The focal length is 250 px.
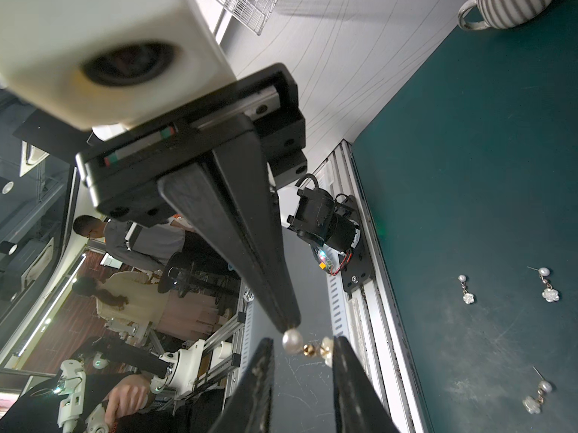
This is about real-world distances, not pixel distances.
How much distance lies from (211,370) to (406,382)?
2.210ft

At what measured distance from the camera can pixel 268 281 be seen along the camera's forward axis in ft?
0.334

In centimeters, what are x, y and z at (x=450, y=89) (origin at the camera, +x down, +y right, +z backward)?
(-21.6, 29.4, -44.6)

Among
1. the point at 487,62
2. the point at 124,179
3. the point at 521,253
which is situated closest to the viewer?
the point at 124,179

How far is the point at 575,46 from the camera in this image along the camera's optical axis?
302mm

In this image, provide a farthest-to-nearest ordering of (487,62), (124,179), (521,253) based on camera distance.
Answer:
(487,62) → (521,253) → (124,179)

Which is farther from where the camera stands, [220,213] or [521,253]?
[521,253]

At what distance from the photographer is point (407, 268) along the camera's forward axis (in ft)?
1.247

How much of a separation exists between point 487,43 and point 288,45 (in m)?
0.371

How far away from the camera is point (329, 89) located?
0.603 m

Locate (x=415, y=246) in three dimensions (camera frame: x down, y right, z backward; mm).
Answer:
(42, 194, -382)

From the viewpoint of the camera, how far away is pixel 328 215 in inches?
17.88

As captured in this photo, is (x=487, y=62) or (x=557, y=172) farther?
(x=487, y=62)

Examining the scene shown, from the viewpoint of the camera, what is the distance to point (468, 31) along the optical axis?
46.4cm

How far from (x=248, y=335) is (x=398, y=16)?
31.04 inches

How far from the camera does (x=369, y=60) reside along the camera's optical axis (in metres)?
0.551

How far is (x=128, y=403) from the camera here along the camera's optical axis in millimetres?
761

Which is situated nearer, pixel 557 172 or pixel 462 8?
pixel 557 172

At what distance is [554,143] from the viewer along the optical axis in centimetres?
28.3

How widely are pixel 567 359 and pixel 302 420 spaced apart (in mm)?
368

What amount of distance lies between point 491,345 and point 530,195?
0.541 feet

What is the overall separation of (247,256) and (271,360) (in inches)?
1.43

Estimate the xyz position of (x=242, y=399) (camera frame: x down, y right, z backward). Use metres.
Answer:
(0.047, -0.013, -0.072)
